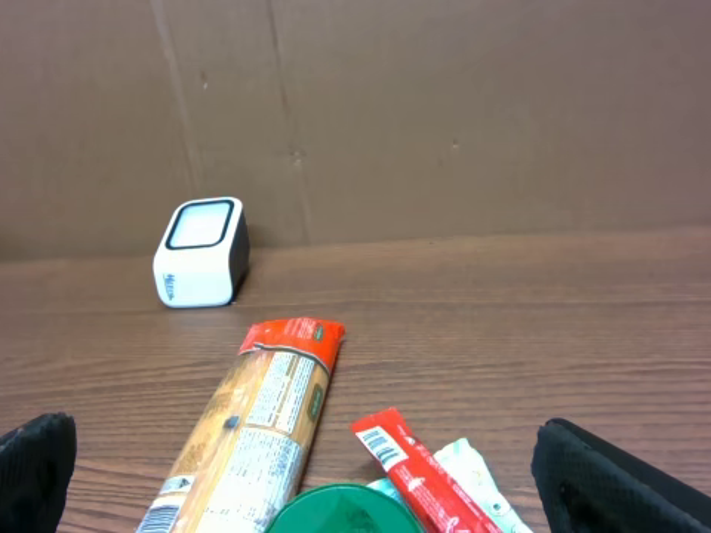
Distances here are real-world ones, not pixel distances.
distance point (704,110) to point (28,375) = 731mm
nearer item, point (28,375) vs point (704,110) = point (28,375)
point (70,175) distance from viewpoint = 666mm
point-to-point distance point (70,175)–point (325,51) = 418mm
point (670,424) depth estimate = 325mm
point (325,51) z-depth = 545mm
